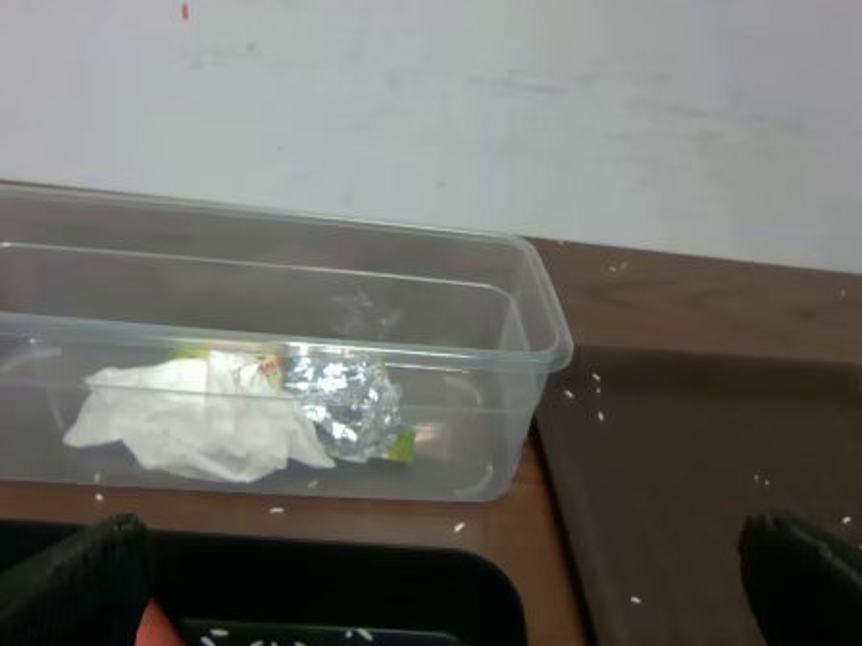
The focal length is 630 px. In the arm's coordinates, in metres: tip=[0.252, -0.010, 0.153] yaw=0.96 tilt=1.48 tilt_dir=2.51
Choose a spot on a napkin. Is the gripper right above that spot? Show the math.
Napkin: at (199, 418)
Going straight down, the gripper lands: below the image
Gap right in the image ≈ -0.095 m
Gap up in the image ≈ 0.151 m
Image right, in the arm's axes = (cos(yaw), sin(yaw)) = (cos(0.96), sin(0.96)) = (0.574, 0.819)
Image up, in the arm's axes = (-sin(yaw), cos(yaw)) = (-0.819, 0.574)
Move = gap right × image right + gap up × image up = -0.095 × (0.574, 0.819) + 0.151 × (-0.819, 0.574) = (-0.178, 0.009) m
New position = tip + move = (0.252, -0.010) + (-0.178, 0.009) = (0.074, -0.001) m
Length of the move = √((-0.178)² + 0.009²) = 0.178 m
Lined up (within 0.02 m)? 0.178 ≥ 0.02, so no
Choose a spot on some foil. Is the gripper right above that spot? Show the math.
Foil: at (341, 400)
Going straight down, the gripper lands: below the image
Gap right in the image ≈ -0.032 m
Gap up in the image ≈ 0.152 m
Image right, in the arm's axes = (cos(yaw), sin(yaw)) = (cos(0.96), sin(0.96)) = (0.574, 0.819)
Image up, in the arm's axes = (-sin(yaw), cos(yaw)) = (-0.819, 0.574)
Move = gap right × image right + gap up × image up = -0.032 × (0.574, 0.819) + 0.152 × (-0.819, 0.574) = (-0.143, 0.061) m
New position = tip + move = (0.252, -0.010) + (-0.143, 0.061) = (0.109, 0.051) m
Length of the move = √((-0.143)² + 0.061²) = 0.155 m
Lined up (within 0.02 m)? 0.155 ≥ 0.02, so no
